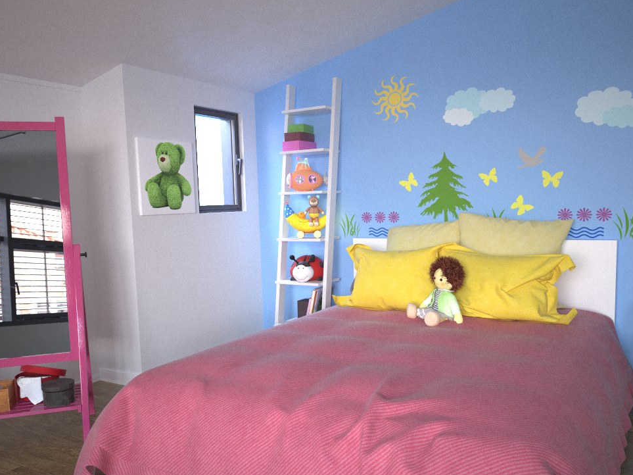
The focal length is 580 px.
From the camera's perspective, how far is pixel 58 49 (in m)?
2.92

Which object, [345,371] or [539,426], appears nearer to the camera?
[539,426]

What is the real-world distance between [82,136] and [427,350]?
241 cm

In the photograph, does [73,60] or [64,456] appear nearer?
[64,456]

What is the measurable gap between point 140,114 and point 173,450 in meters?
2.10

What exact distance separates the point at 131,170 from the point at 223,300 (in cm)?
113

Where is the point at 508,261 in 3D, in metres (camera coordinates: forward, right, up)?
(2.82, 0.93, -0.12)

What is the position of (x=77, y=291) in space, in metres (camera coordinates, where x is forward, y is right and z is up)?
(2.69, -1.11, -0.25)

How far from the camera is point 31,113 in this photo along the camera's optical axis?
125 inches

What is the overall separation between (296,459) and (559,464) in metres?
0.71

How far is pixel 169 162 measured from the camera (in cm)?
353

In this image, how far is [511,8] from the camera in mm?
3341

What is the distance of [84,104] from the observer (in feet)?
11.3

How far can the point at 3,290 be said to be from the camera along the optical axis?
2628 millimetres

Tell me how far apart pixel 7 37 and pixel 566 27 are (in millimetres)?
2807

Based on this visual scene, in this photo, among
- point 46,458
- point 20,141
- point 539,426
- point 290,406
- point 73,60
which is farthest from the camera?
point 73,60

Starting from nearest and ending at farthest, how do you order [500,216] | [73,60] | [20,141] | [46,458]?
[46,458], [20,141], [73,60], [500,216]

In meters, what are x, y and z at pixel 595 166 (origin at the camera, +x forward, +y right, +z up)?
(3.17, 1.50, 0.38)

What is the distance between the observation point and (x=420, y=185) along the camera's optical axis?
3677mm

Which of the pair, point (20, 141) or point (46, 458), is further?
point (20, 141)

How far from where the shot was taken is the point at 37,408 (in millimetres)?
2567

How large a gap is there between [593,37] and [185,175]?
2421mm

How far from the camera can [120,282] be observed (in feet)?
11.1
